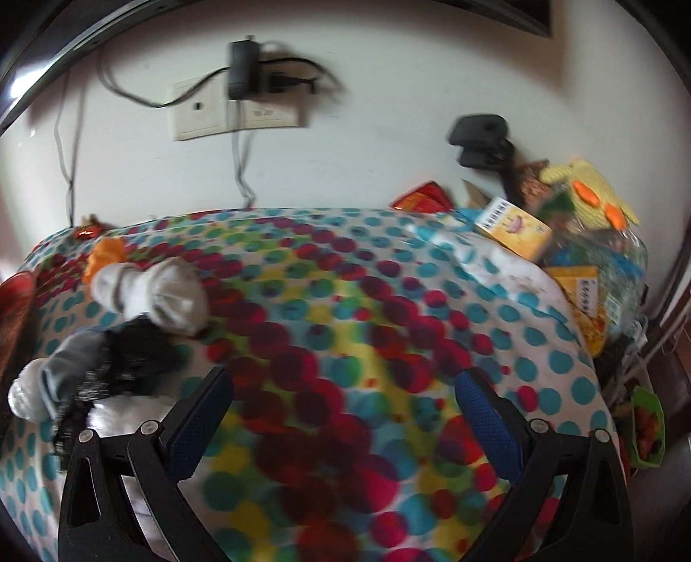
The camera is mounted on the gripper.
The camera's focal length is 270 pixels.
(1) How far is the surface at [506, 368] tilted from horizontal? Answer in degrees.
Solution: 0°
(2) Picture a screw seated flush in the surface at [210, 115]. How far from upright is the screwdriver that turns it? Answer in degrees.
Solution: 88°
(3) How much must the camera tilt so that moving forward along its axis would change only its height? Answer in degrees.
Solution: 50°
